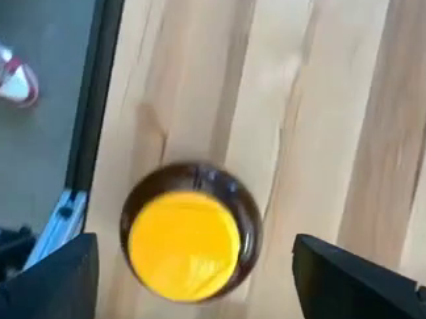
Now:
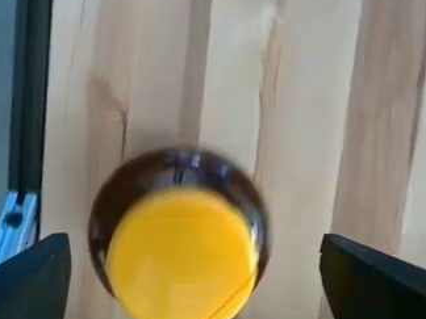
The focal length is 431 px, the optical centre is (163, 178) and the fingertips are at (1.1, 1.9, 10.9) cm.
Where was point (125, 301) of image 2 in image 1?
[140, 270]
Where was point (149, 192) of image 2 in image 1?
[165, 191]
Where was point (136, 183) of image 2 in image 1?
[161, 186]
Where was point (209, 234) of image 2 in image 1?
[204, 226]
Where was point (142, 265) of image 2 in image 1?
[153, 243]
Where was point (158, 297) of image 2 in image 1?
[162, 267]
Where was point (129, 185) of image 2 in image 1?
[155, 187]
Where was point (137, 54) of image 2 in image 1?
[180, 88]
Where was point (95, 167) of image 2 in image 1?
[135, 176]
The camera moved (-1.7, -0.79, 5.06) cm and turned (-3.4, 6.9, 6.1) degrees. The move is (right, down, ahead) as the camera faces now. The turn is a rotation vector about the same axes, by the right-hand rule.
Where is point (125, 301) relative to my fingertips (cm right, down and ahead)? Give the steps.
In image 1: (140, 270)
Lens distortion: small
Corrected for the turn = (140, 270) rotated by (3.4, -6.9, -6.1) degrees = (97, 249)
Disparity in y = 249 - 301 = -52 px
Pixels from centre = 249 - 178 = 71 px
Depth = (focal length * move down - pixels from centre * move ahead) / disparity = (431 * (-0.79) - 71 * 5.06) / (-52) = (-340.49 - 359.26) / (-52) = -699.75 / (-52) = 13.5 cm
Right of the camera = (x - centre x) * depth / focal length = (125 - 163) * 13.5 / 431 = -1.2 cm
Down from the camera = (y - centre y) * depth / focal length = (301 - 178) * 13.5 / 431 = 3.9 cm
Offset = (right, down, depth) - fingertips = (-1.2, 3.9, 13.5) - (1.1, 1.9, 10.9) = (-2.3, 2.0, 2.6) cm
Would closing now pinch that exact spot? no
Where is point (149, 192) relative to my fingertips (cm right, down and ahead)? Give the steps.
In image 1: (165, 191)
Lens distortion: small
Corrected for the turn = (165, 191) rotated by (3.4, -6.9, -6.1) degrees = (113, 168)
Disparity in x = 113 - 149 = -36 px
Pixels from centre = 113 - 163 = -50 px
Depth = (focal length * move right - pixels from centre * move ahead) / disparity = (431 * (-1.7) - (-50) * 5.06) / (-36) = (-732.7 - (-253)) / (-36) = -479.7 / (-36) = 13.3 cm
Right of the camera = (x - centre x) * depth / focal length = (149 - 163) * 13.3 / 431 = -0.4 cm
Down from the camera = (y - centre y) * depth / focal length = (192 - 178) * 13.3 / 431 = 0.4 cm
Offset = (right, down, depth) - fingertips = (-0.4, 0.4, 13.3) - (1.1, 1.9, 10.9) = (-1.5, -1.5, 2.4) cm
Would closing now pinch that exact spot? no
